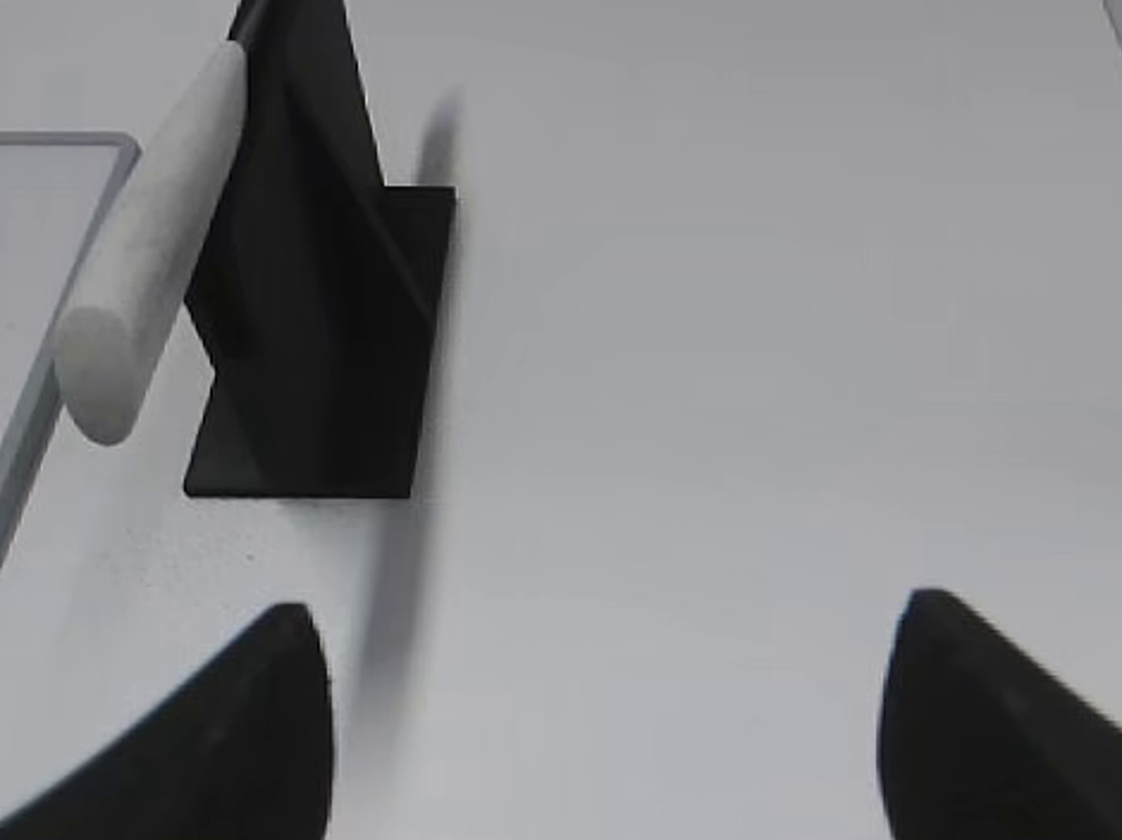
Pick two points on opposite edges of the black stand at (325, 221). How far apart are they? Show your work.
Actual span ~ 17.1 cm
Edge pixels: (285, 497), (352, 46)
Span in pixels = sqrt((352 - 285)**2 + (497 - 46)**2) = 456 px
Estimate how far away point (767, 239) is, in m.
0.475
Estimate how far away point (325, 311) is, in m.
0.402
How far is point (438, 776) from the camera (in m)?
0.347
